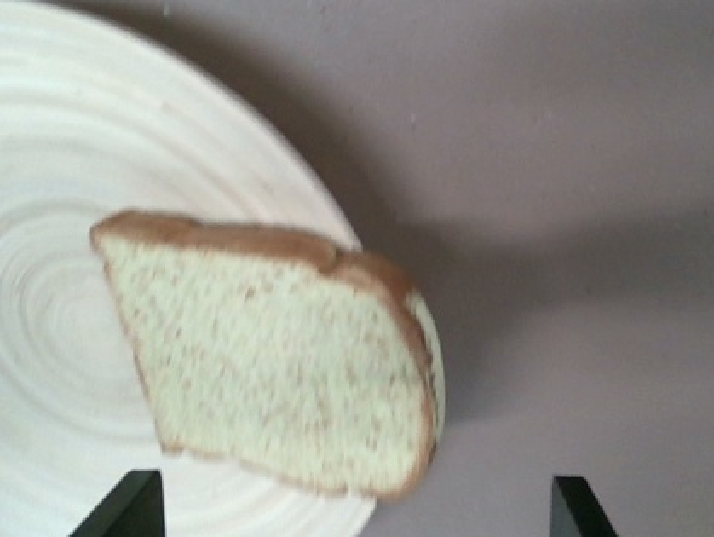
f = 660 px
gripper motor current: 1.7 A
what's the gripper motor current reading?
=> 1.7 A
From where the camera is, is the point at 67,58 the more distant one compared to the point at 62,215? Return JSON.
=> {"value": false}
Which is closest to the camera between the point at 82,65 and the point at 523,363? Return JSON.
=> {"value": "point at 82,65"}
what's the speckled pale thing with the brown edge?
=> it's a slice of bread.
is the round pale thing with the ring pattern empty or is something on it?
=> it has something on it, so it isn't empty.
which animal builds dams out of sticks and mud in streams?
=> a beaver
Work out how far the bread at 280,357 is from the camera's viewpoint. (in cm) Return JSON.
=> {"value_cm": 25.0}
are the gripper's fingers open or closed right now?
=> they're open
